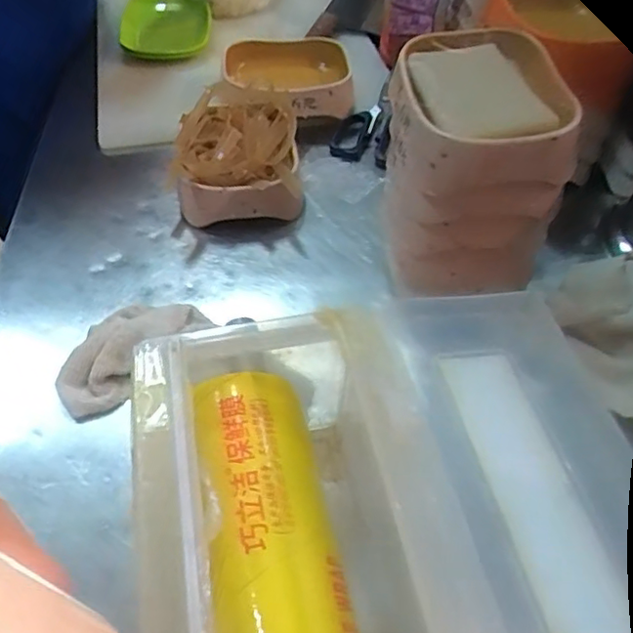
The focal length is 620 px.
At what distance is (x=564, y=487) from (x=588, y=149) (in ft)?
1.437

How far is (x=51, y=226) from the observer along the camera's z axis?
60.5 centimetres

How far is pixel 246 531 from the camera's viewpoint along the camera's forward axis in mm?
321

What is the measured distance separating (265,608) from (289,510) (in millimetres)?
52

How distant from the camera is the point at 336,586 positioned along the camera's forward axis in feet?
1.045

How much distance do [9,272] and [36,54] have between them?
0.271 m

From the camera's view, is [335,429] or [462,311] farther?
[335,429]

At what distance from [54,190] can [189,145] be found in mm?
154

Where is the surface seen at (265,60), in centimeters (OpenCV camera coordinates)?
(-6.2, -31.1, 74.6)

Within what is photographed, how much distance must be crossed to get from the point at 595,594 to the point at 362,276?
0.338 meters

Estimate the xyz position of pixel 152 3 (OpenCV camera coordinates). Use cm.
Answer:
(-23.0, -44.1, 86.7)

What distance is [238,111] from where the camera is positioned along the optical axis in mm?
630

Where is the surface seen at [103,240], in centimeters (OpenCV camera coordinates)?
(-20.5, -7.3, 59.2)

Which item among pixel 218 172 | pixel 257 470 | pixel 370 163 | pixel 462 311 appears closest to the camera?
pixel 257 470

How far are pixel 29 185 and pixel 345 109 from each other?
1.165 feet

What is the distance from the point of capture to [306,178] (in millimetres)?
659

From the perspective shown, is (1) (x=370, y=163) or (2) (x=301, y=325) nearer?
(2) (x=301, y=325)

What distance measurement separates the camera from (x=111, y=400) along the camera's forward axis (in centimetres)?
46.9

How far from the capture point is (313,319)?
35.9 cm

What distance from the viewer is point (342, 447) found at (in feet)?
1.481

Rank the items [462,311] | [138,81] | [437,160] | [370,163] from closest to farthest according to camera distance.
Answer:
[462,311] → [437,160] → [370,163] → [138,81]

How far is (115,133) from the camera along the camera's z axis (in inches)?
30.48

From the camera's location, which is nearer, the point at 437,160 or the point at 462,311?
the point at 462,311
